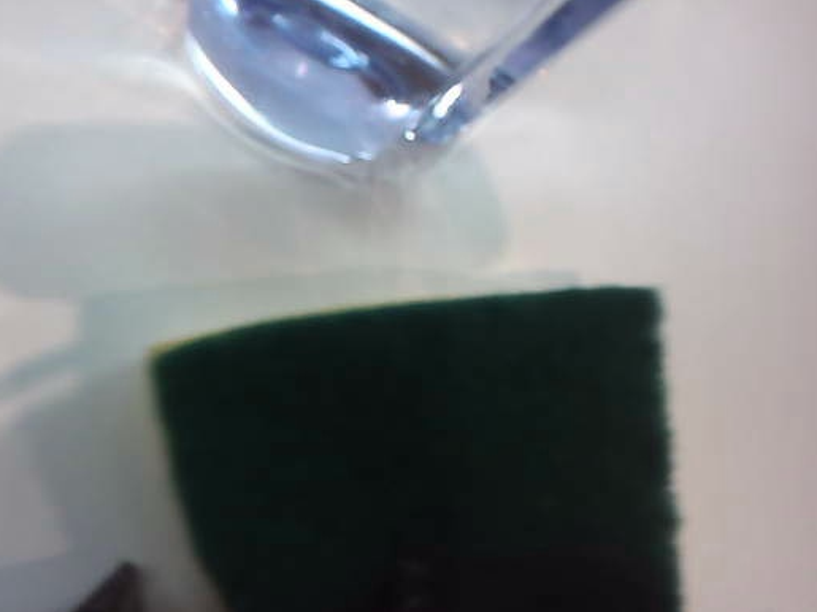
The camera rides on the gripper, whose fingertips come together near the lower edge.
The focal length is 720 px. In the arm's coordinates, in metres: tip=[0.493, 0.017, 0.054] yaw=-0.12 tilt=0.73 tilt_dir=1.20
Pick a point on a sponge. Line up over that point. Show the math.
Sponge: pixel (424, 485)
Going straight down, the gripper lands at: (253, 576)
Error right in the image ≈ 0.026 m
Error up in the image ≈ 0.013 m
Image right, in the arm's axes = (cos(yaw), sin(yaw)) = (cos(-0.12), sin(-0.12)) = (0.993, -0.120)
Image up, in the arm's axes = (-sin(yaw), cos(yaw)) = (0.120, 0.993)
Move = error right × image right + error up × image up = 0.026 × (0.993, -0.120) + 0.013 × (0.120, 0.993) = (0.027, 0.010) m
Target = tip + move = (0.493, 0.017) + (0.027, 0.010) = (0.520, 0.027) m
Length of the move = √(0.027² + 0.010²) = 0.029 m
Lined up before the move (within 0.02 m)? 0.029 ≥ 0.02, so no
